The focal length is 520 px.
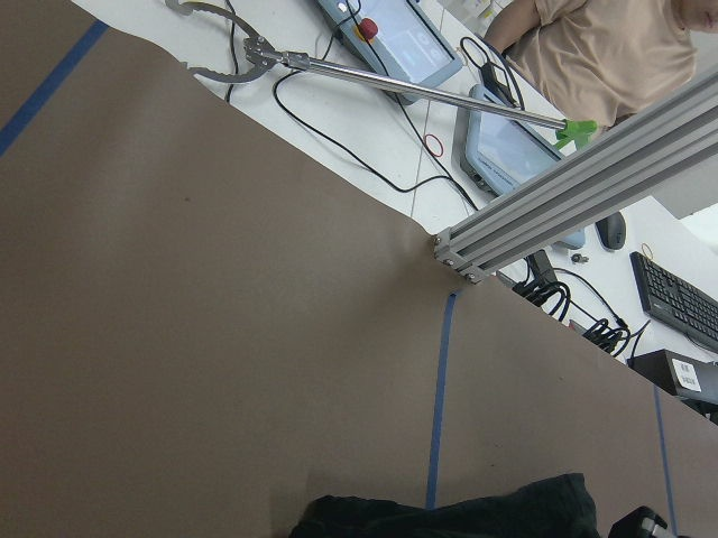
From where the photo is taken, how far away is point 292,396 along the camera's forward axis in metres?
0.400

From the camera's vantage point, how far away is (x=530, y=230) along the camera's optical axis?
49.9cm

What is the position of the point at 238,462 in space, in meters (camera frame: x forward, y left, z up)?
(0.357, 0.083, -0.130)

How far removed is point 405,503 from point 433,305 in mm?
195

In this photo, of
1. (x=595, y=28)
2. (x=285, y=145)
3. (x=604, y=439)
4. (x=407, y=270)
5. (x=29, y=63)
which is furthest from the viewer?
(x=595, y=28)

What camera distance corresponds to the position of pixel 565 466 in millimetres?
561

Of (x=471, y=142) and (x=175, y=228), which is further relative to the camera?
(x=471, y=142)

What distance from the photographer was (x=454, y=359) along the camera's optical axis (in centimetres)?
52.4

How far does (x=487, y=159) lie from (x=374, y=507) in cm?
63.7

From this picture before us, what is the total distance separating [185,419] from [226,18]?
542 millimetres

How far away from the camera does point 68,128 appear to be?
14.87 inches

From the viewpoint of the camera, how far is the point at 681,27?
4.484ft

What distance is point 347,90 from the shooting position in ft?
2.532

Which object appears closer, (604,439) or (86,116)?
(86,116)

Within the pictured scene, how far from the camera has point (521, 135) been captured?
98.4cm

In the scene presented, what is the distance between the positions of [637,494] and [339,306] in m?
0.450

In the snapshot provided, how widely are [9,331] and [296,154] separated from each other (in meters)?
0.288

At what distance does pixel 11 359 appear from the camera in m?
0.302

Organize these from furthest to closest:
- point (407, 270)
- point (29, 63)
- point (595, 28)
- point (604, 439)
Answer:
point (595, 28) → point (604, 439) → point (407, 270) → point (29, 63)

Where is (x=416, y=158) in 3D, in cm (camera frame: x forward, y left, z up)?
(80.9, -8.9, 17.6)

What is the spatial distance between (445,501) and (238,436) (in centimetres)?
19.7

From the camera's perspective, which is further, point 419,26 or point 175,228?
point 419,26

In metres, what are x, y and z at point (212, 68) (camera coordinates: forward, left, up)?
(0.629, 0.177, 0.245)
